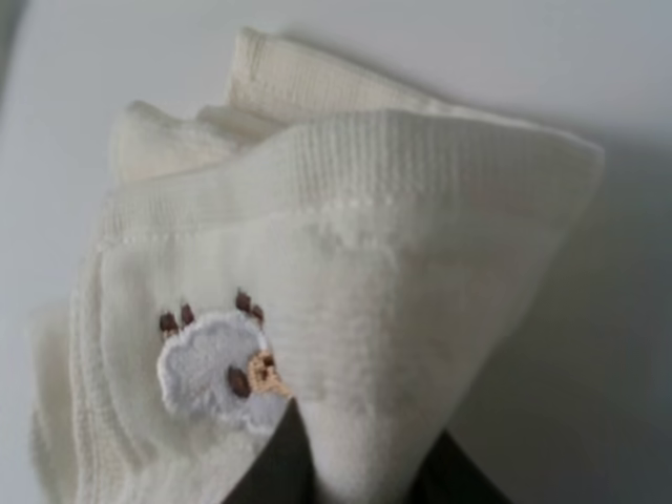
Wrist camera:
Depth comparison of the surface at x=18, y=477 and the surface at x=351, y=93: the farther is the surface at x=18, y=477.
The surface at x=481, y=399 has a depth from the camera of 14.4 cm.
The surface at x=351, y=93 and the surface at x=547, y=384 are 8.3 cm apart.
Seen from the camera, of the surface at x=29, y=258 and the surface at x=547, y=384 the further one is the surface at x=29, y=258.
